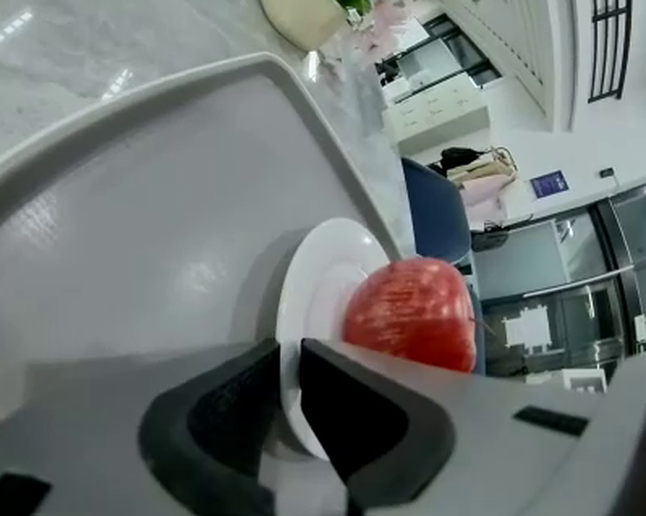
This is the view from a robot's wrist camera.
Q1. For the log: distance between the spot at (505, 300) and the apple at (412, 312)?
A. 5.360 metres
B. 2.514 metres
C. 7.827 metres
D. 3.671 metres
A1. D.

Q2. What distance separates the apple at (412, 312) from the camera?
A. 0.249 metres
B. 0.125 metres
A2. B.

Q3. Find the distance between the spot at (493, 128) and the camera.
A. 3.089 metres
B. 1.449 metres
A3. A.

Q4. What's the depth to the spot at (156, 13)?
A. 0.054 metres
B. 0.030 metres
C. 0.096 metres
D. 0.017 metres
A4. C.

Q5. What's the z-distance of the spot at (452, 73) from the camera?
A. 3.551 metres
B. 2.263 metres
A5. A.

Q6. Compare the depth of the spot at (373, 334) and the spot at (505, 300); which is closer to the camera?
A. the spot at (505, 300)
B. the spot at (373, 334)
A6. B.

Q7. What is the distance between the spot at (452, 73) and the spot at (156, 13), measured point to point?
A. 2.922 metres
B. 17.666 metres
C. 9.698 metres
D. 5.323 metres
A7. D.

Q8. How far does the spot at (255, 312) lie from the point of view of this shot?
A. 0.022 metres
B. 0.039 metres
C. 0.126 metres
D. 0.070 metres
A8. C.

